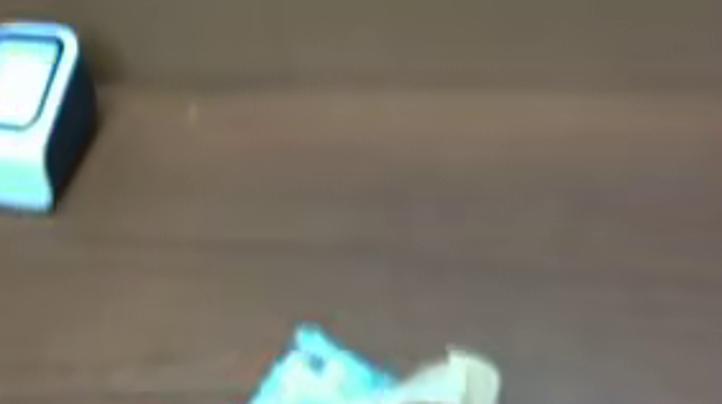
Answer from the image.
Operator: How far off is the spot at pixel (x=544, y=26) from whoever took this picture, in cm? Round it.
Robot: About 61 cm.
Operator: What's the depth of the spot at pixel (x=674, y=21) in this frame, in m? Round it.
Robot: It's roughly 0.59 m from the lens.
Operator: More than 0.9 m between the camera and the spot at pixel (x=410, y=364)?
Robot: No
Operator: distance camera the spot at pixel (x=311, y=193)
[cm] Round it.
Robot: Depth: 60 cm.
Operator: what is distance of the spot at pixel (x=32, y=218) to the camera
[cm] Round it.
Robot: 60 cm, roughly.
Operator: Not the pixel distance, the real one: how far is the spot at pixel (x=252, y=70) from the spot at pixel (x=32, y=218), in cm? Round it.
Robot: About 21 cm.
